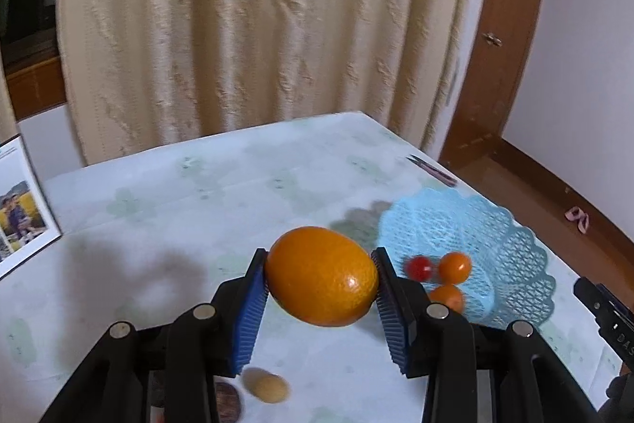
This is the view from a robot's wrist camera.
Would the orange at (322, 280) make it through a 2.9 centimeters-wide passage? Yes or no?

No

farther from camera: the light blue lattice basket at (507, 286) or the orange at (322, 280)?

The light blue lattice basket

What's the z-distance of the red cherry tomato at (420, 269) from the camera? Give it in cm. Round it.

About 28 centimeters

